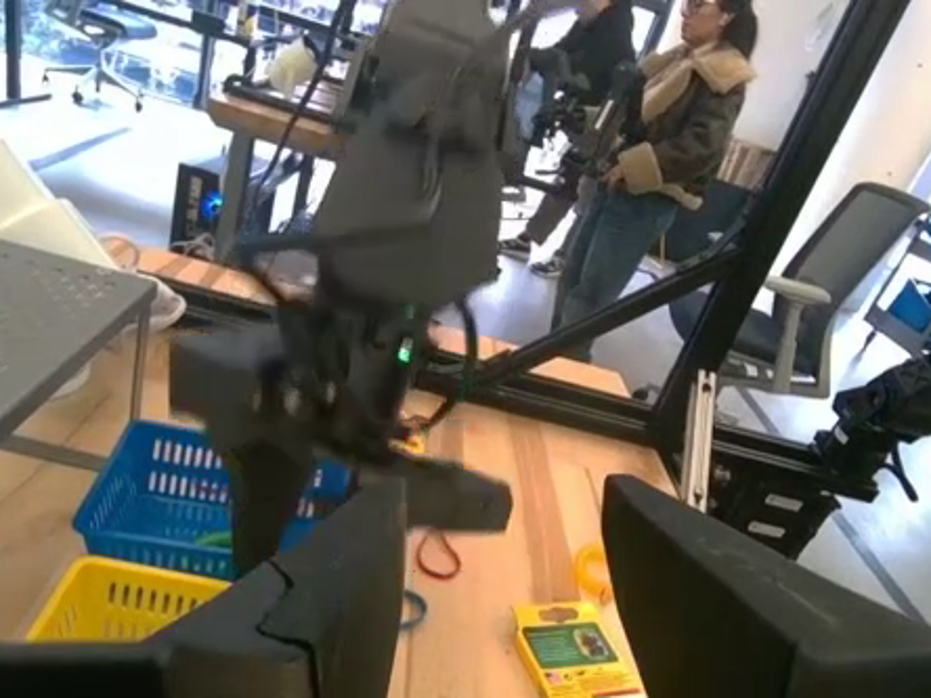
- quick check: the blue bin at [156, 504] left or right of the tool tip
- Left.
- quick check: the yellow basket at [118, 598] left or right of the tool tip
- Left.
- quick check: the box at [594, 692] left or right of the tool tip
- Right.
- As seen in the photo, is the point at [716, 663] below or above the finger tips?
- Below.
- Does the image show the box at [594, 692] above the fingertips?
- No.
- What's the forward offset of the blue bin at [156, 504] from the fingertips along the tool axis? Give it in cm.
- 31.9 centimetres.
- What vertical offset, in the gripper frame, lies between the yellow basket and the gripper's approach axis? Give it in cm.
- Down by 17.4 centimetres.
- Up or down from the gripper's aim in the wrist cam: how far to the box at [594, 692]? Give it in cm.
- Down by 27.8 centimetres.
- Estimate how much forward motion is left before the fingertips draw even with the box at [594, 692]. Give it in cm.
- 24.3 centimetres.
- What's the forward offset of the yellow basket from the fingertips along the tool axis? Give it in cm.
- 20.0 centimetres.
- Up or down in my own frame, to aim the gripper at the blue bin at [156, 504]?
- Down.
